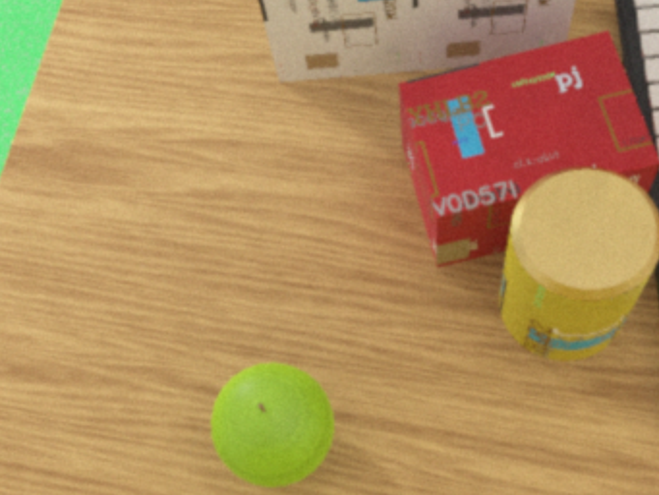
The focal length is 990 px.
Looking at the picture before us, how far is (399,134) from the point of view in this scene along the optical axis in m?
0.660

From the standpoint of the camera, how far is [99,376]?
2.010 feet

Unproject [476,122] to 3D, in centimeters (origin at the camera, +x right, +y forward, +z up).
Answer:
(8.3, 57.3, 7.1)

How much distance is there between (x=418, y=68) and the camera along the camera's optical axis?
0.676 metres

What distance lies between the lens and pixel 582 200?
508 mm

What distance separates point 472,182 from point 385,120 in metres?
0.125

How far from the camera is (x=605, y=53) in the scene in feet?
1.913

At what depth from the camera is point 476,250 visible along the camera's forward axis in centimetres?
60.7

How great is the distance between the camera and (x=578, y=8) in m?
0.685

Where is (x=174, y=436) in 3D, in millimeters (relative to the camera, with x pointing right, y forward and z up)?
(-94, 592, -115)

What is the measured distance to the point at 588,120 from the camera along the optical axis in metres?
0.567

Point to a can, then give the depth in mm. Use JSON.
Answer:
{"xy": [576, 262], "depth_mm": 495}

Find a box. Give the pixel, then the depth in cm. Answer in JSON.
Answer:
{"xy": [516, 136], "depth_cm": 56.7}
